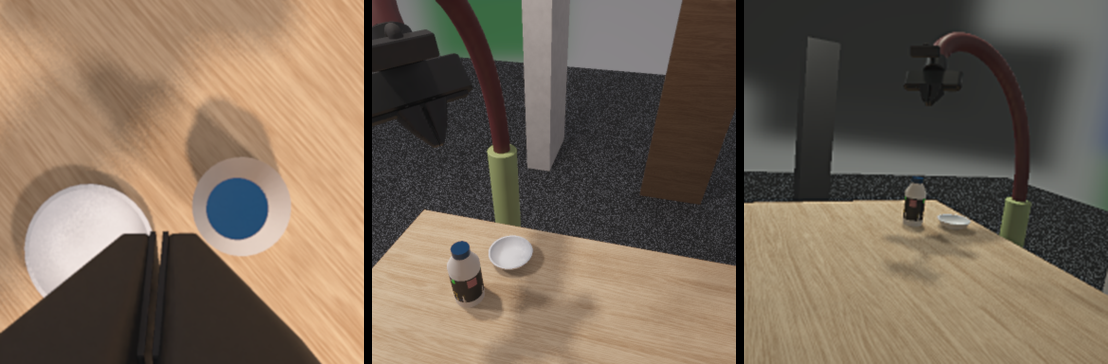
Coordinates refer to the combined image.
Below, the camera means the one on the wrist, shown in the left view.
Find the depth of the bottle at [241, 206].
about 0.289 m
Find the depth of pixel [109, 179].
about 0.425 m
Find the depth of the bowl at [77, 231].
about 0.424 m
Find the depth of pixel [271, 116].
about 0.409 m
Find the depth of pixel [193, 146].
about 0.417 m
